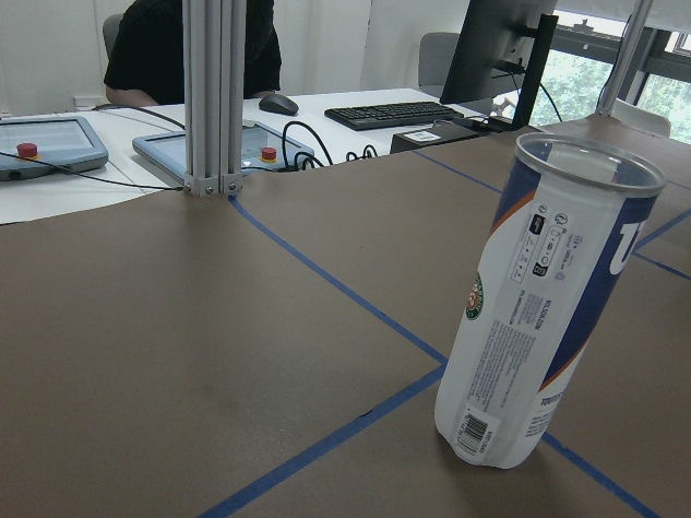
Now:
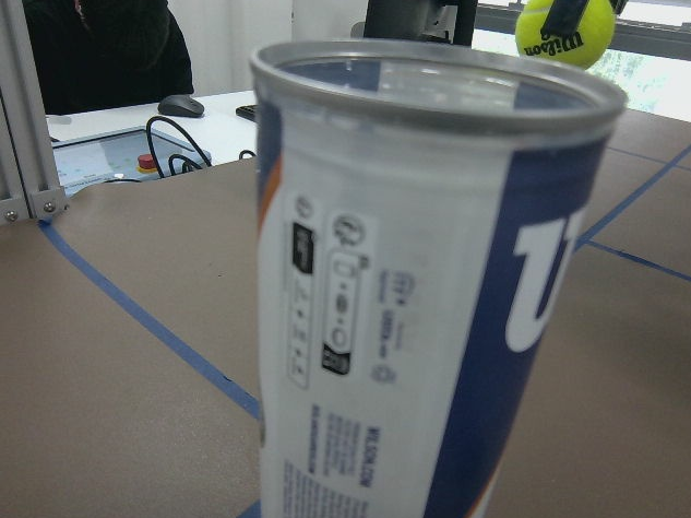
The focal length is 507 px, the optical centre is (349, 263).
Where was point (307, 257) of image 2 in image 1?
[538, 227]
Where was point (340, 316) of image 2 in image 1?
[547, 251]
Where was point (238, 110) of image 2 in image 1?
[327, 112]
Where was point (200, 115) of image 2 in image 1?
[294, 113]
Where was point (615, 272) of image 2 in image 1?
[652, 277]
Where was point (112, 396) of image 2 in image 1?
[315, 314]
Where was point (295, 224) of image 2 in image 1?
[535, 215]
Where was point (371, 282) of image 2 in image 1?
[565, 238]
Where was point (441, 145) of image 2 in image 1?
[602, 193]
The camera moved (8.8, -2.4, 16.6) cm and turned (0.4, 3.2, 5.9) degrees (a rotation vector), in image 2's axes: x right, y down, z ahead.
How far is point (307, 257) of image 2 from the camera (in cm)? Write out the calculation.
In image 1: (538, 227)
Lens distortion: small
With the camera's turn undone = (538, 227) rotated by (-0.4, -3.2, -5.9) degrees = (502, 214)
Disparity in x = 502 - 307 = 195 px
Pixels from centre = 502 - 349 = 153 px
Depth = (focal length * move right - pixels from centre * move ahead) / disparity = (507 * 8.8 - 153 * 16.6) / 195 = (4461.6 - 2539.8) / 195 = 1921.8 / 195 = 9.9 cm
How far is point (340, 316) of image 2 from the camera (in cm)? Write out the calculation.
In image 1: (547, 251)
Lens distortion: small
With the camera's turn undone = (547, 251) rotated by (-0.4, -3.2, -5.9) degrees = (513, 236)
Disparity in x = 513 - 340 = 173 px
Pixels from centre = 513 - 349 = 164 px
Depth = (focal length * move right - pixels from centre * move ahead) / disparity = (507 * 8.8 - 164 * 16.6) / 173 = (4461.6 - 2722.4) / 173 = 1739.2 / 173 = 10.1 cm
